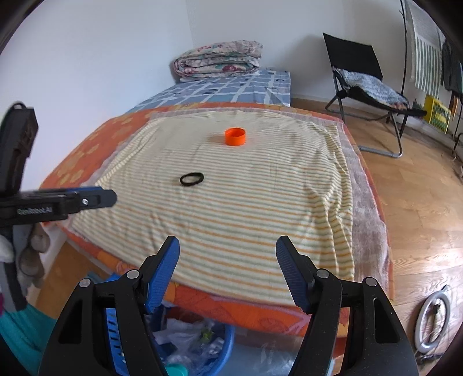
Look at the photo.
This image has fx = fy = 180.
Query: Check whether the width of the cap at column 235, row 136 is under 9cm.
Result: Yep.
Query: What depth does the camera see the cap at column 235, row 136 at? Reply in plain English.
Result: That's 36.1cm.
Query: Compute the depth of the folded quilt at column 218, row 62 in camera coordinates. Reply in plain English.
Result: 115.6cm.
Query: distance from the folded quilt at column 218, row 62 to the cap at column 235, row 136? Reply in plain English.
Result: 122.6cm or so.
